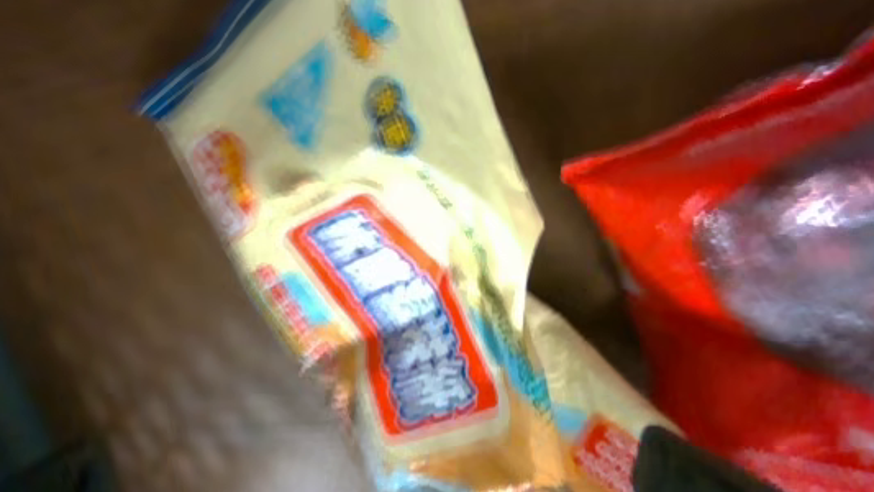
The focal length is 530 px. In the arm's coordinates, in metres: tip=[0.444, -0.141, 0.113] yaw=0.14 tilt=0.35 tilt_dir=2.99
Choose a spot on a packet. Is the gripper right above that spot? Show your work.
Packet: pixel (323, 113)
Spot straight below the gripper: (461, 294)
Error right in the picture ≈ -0.041 m
Error up in the picture ≈ 0.053 m
Picture right, in the arm's axes = (cos(yaw), sin(yaw)) = (cos(0.14), sin(0.14)) = (0.990, 0.140)
Picture up, in the arm's axes = (-sin(yaw), cos(yaw)) = (-0.140, 0.990)
Move = error right × picture right + error up × picture up = -0.041 × (0.990, 0.140) + 0.053 × (-0.140, 0.990) = (-0.048, 0.047) m
Target = tip + move = (0.444, -0.141) + (-0.048, 0.047) = (0.396, -0.094) m
Length of the move = √((-0.048)² + 0.047²) = 0.067 m
Lined up (within 0.02 m)? 0.067 ≥ 0.02, so no
